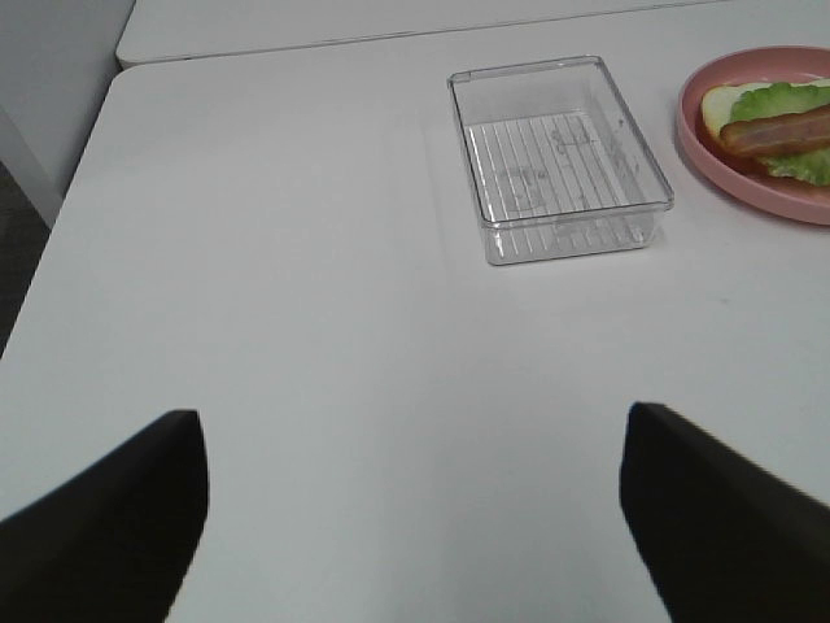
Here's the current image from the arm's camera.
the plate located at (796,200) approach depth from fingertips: 35 cm.
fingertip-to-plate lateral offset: Right 28 cm.
